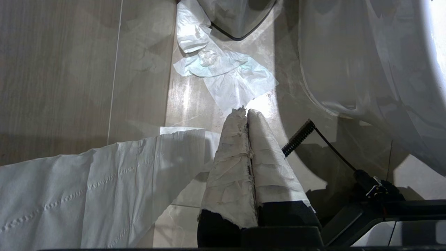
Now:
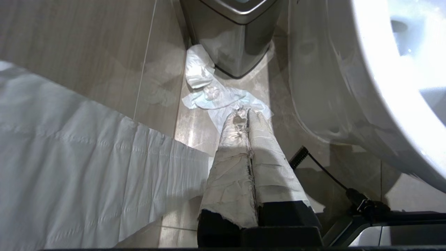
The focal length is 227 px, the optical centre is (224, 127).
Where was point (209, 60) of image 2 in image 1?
[204, 17]
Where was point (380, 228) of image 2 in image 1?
[393, 223]
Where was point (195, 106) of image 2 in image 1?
[189, 73]
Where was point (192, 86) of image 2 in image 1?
[185, 50]
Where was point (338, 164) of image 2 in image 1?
[345, 139]
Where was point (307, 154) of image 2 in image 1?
[313, 129]
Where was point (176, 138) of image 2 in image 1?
[169, 111]
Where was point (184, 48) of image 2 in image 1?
[174, 2]
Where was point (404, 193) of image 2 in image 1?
[412, 169]
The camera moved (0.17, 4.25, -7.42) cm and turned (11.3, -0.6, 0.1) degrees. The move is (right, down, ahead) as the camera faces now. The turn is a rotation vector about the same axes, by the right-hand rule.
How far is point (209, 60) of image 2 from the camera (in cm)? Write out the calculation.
Same point in image 1: (204, 17)
Lens distortion: small
With the camera's turn undone = (204, 17) rotated by (-11.3, 0.6, -0.1) degrees = (208, 68)
Disparity in y = 68 - 60 = 8 px, too small to triangulate
Depth by eye ≈ 70.0 cm
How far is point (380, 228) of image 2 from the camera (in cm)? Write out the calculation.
Same point in image 1: (393, 223)
Lens distortion: small
With the camera's turn undone = (393, 223) rotated by (-11.3, 0.6, -0.1) degrees = (417, 282)
Disparity in y = 282 - 228 = 54 px
Pixels from centre = 282 - 127 = 155 px
Depth = (focal length * move down - pixels from centre * move ahead) / disparity = (227 * 4.25 - 155 * (-7.42)) / 54 = (964.75 - (-1150.1)) / 54 = 2114.85 / 54 = 39.2 cm
